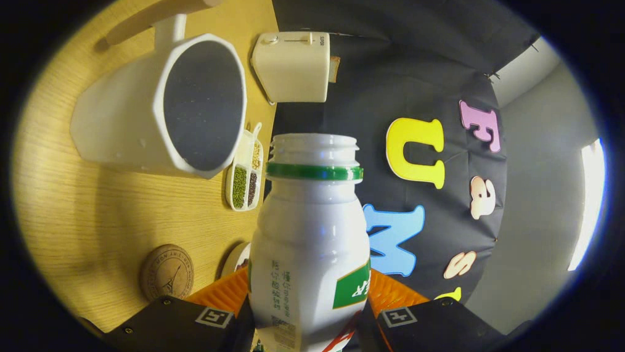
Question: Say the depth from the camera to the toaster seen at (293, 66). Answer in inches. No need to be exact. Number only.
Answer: 12

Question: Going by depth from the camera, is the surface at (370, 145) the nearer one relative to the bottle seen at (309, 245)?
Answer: No

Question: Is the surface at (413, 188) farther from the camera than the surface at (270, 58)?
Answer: Yes

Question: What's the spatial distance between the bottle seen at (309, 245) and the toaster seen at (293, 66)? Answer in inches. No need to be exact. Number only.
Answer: 14

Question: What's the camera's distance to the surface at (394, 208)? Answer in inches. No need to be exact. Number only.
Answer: 26

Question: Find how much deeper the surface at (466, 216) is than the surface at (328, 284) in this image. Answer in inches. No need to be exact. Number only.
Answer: 23

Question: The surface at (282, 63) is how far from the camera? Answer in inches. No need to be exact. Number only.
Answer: 12

